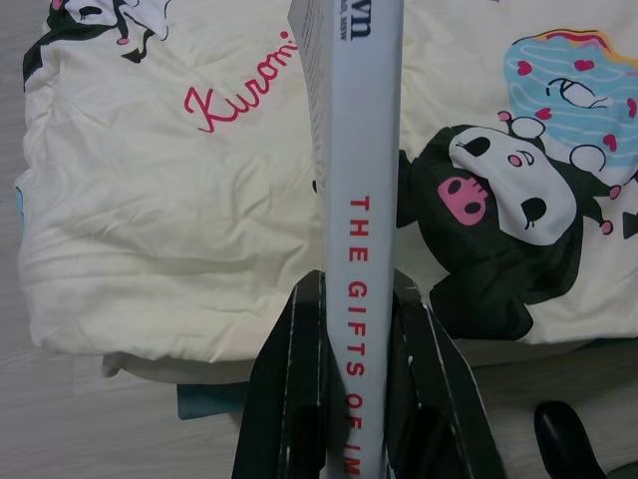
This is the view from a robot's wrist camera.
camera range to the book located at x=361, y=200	0.070 metres
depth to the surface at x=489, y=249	0.306 metres
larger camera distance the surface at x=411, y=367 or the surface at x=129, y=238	the surface at x=129, y=238
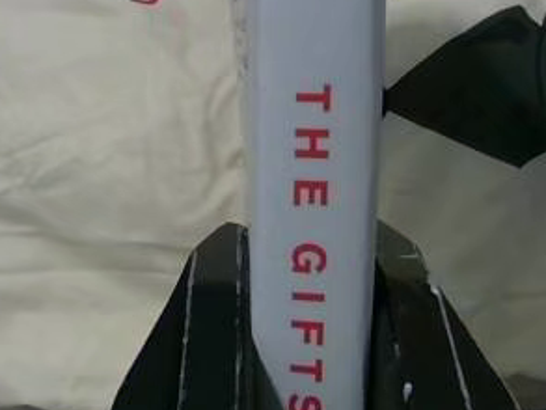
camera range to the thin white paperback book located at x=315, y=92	0.070 metres
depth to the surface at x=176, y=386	0.071 metres
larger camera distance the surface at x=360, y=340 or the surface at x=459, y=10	the surface at x=459, y=10
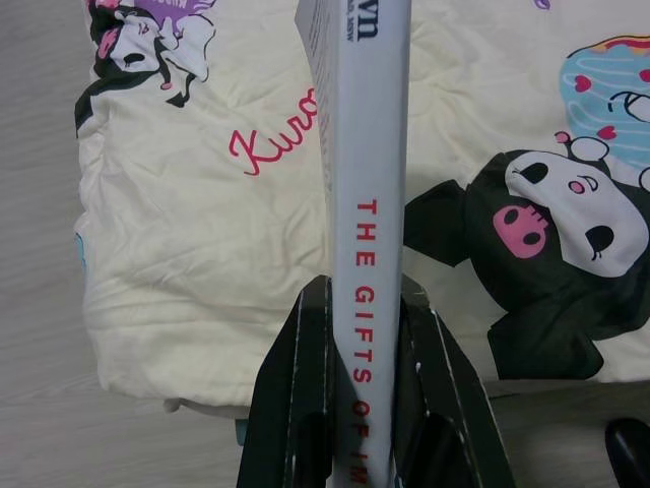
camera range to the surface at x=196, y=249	0.324 metres
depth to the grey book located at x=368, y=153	0.070 metres
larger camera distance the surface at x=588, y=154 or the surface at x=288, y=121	the surface at x=288, y=121
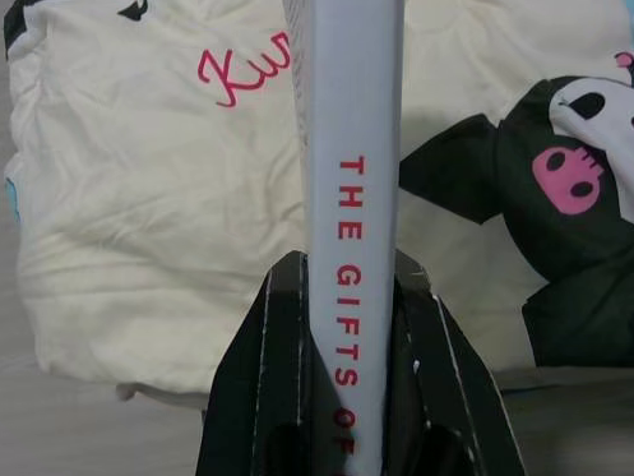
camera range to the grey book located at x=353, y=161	0.071 metres
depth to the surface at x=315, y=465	0.079 metres
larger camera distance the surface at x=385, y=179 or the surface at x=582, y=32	the surface at x=582, y=32
